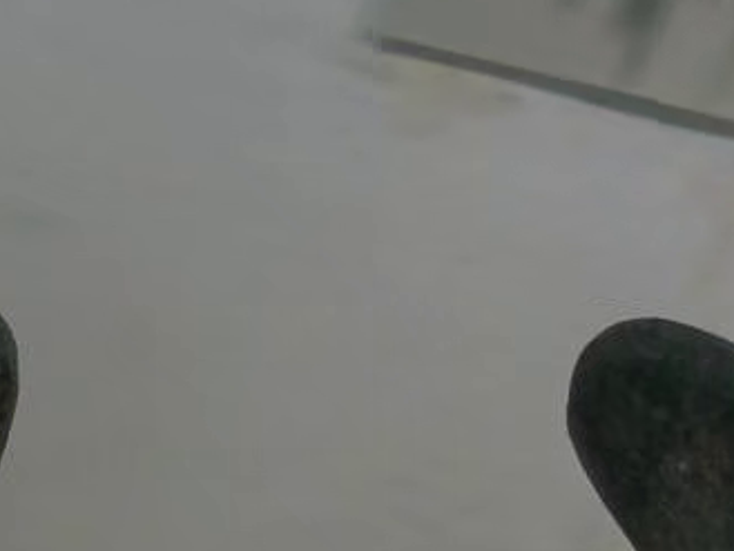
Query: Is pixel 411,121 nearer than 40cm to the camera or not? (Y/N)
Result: N
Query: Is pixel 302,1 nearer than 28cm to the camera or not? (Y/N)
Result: N
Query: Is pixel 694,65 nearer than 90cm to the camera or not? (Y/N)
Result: Y
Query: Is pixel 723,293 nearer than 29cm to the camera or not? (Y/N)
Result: N
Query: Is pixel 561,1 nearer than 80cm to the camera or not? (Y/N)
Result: Y
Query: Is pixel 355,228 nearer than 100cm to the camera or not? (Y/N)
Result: Y
